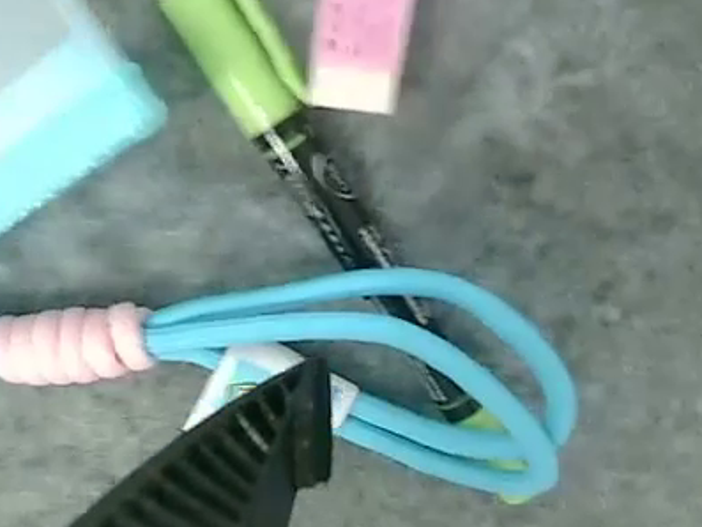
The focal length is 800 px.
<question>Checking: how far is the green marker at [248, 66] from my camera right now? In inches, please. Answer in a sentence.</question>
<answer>Its depth is about 5.7 inches.</answer>
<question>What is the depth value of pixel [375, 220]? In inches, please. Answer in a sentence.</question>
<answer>It's roughly 6.4 inches from the lens.</answer>
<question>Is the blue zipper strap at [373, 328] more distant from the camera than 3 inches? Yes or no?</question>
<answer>Yes</answer>
